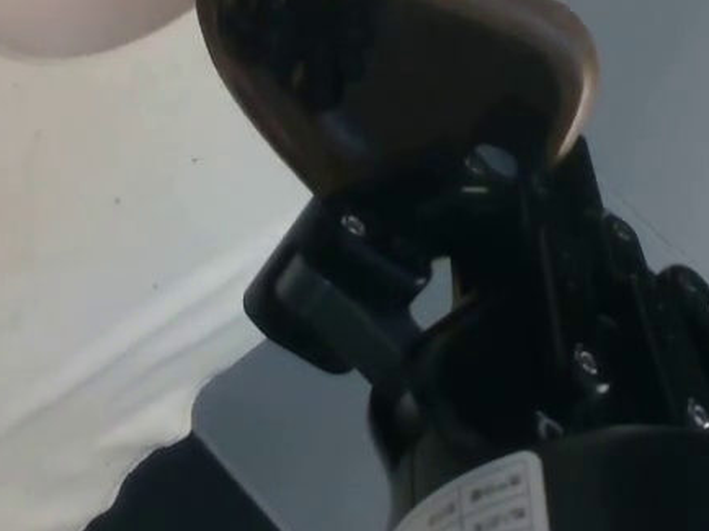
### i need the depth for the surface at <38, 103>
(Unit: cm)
Roughly 38.9 cm.

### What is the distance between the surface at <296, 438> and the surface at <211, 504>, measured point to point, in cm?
Roughly 15.4 cm.

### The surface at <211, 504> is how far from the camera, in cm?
Roughly 146.5 cm.

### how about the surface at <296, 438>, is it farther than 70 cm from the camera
Yes.

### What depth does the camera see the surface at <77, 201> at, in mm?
Roughly 475 mm.

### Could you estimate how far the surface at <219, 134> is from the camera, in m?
Roughly 0.530 m.

